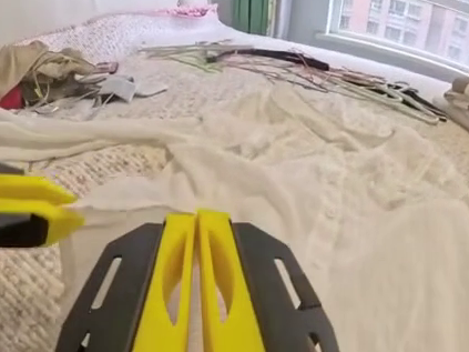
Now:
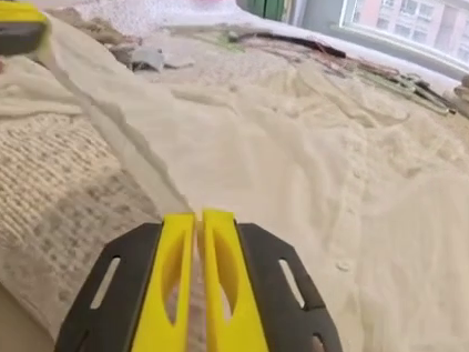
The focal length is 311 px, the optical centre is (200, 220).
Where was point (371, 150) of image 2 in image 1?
[350, 180]
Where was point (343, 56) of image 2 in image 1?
[326, 67]
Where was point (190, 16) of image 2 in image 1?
[169, 36]
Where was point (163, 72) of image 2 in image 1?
[132, 103]
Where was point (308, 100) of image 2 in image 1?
[282, 126]
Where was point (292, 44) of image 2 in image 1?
[273, 59]
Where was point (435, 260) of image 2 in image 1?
[413, 318]
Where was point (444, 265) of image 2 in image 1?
[423, 324]
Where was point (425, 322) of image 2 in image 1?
out of view
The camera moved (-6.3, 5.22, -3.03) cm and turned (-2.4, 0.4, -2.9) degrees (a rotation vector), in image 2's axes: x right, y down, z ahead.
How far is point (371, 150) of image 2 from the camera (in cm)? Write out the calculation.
Same point in image 1: (350, 180)
Lens distortion: too large to triangulate
Depth ≈ 49.4 cm
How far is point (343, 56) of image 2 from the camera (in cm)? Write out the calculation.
Same point in image 1: (326, 67)
Lens distortion: too large to triangulate
Depth ≈ 109.3 cm
